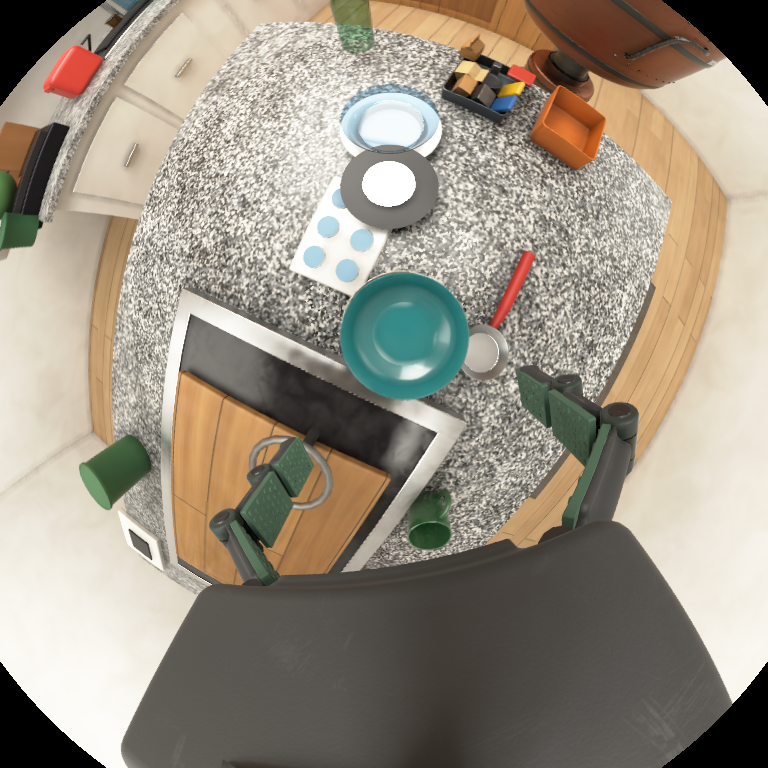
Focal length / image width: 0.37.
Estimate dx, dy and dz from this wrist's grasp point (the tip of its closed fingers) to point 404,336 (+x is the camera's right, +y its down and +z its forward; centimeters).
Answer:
(1.6, -9.5, 26.0)

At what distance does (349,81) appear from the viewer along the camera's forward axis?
313 millimetres

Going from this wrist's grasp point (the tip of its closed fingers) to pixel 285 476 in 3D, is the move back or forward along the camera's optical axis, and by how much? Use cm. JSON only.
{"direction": "back", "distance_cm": 2.2}

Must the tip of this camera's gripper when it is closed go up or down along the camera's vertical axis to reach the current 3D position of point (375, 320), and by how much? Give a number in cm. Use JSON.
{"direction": "up", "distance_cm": 11.9}

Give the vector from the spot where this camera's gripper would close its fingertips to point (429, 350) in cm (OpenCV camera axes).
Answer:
(5.5, -7.5, 26.5)

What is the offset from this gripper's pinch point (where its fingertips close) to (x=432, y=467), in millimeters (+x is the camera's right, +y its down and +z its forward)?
(73, 128, 329)

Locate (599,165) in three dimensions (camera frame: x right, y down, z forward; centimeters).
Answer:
(42.3, -42.9, 32.6)

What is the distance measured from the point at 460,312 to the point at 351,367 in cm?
17.2

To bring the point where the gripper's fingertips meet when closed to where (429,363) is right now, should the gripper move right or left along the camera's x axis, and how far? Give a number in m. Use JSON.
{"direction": "right", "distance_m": 0.055}

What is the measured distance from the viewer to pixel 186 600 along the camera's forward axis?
1.208 metres

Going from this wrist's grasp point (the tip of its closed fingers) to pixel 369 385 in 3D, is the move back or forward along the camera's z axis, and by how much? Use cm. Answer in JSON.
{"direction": "forward", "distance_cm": 24.6}

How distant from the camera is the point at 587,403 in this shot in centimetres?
9.5

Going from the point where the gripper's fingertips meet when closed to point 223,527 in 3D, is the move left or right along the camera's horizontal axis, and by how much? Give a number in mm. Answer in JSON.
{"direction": "left", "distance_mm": 83}

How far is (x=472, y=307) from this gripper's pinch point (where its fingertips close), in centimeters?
33.5

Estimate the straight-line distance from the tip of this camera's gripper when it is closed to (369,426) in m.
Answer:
0.323

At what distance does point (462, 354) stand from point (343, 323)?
0.172 m

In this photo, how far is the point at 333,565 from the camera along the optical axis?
61.4 cm

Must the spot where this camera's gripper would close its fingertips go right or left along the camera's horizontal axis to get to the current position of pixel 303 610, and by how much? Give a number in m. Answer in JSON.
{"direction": "left", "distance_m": 0.029}

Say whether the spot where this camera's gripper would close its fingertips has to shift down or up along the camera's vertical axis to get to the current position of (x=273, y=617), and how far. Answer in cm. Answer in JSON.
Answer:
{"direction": "down", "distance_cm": 1.9}

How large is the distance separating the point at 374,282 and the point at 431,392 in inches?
6.86
